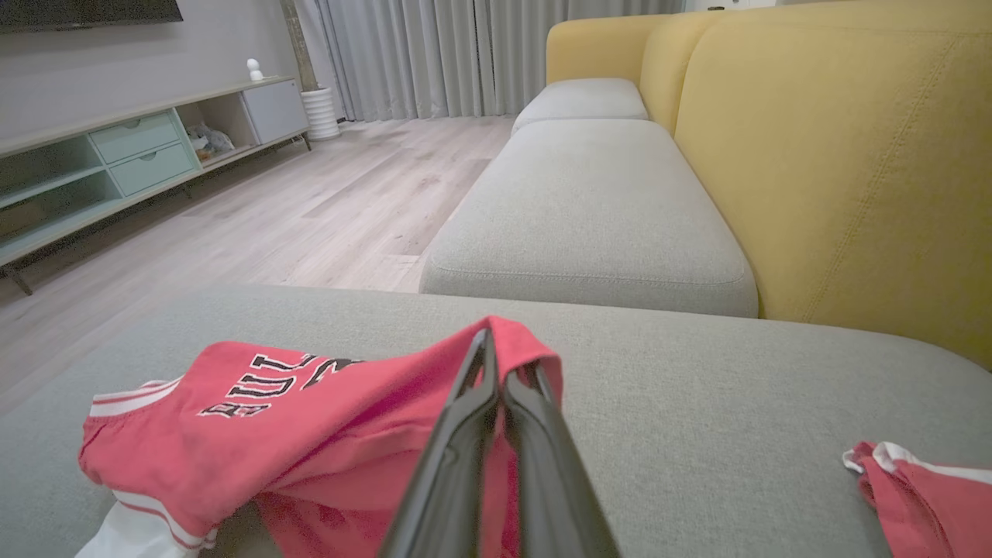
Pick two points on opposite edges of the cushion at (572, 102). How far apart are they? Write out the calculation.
Physical span ≈ 56.2 cm
Endpoints: (524, 108), (639, 96)
Span in the image = √((639 − 524)² + (108 − 96)²) = 116 px
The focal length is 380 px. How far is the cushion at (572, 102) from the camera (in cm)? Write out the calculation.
Depth = focal length × physical span ÷ span in the image = 380 × 56.2 ÷ 116 = 184.1 cm
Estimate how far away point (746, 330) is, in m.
0.43
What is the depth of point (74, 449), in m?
0.34
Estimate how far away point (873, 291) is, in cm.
46.4
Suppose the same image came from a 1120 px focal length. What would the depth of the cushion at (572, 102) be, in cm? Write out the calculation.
Depth = focal length × physical span ÷ span in the image = 1120 × 56.2 ÷ 116 = 542.6 cm
